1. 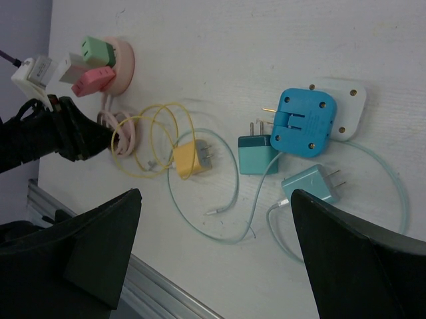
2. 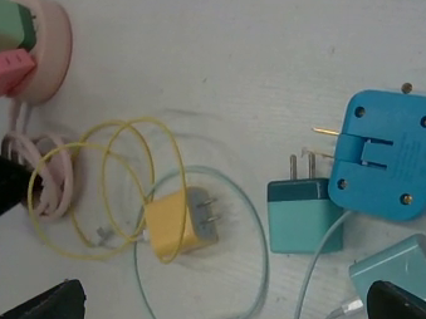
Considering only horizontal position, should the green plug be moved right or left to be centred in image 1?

right

